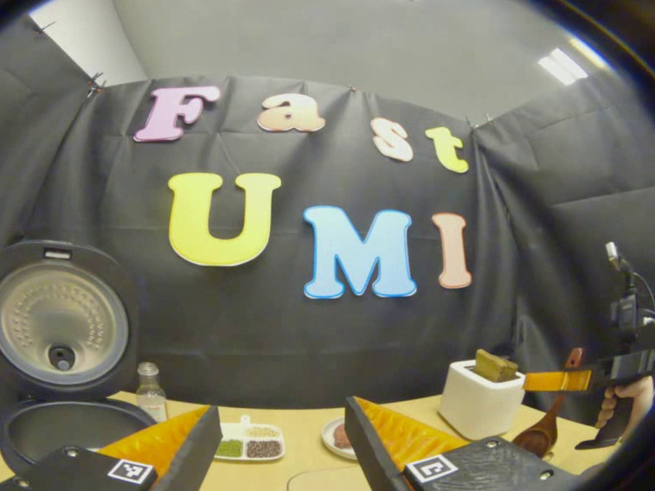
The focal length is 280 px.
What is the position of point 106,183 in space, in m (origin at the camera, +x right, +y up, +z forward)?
(-0.741, 0.269, 0.707)

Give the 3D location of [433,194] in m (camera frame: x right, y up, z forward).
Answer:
(0.428, 0.235, 1.029)

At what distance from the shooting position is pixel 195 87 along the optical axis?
0.95 m

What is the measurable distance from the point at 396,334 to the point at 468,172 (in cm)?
88.1

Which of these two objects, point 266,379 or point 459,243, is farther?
point 459,243

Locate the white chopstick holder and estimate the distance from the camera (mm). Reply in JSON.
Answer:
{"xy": [482, 400], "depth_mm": 441}

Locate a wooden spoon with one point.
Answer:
(541,434)

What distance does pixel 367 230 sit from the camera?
0.91 m

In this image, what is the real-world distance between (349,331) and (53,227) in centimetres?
108.4

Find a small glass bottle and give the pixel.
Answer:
(150,392)

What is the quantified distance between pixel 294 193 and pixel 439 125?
88.9 cm

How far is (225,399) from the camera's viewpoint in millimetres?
680

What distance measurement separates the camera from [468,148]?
3.915 feet

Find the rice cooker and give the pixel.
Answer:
(73, 425)

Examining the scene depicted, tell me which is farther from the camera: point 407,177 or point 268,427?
point 407,177

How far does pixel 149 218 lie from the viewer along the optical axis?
0.74m

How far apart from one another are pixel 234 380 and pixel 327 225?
625 millimetres

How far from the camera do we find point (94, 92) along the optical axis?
77.0 centimetres

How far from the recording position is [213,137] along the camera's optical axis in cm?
89.0

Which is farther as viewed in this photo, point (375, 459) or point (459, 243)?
point (459, 243)

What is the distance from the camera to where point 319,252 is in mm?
852
